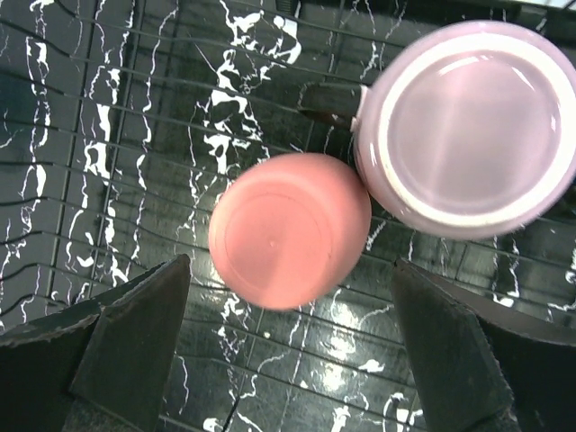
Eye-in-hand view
- fingertip plane to the mauve cup at <464, 126>: 30 mm.
- the mauve cup at <464, 126> lateral displacement: 67 mm to the right.
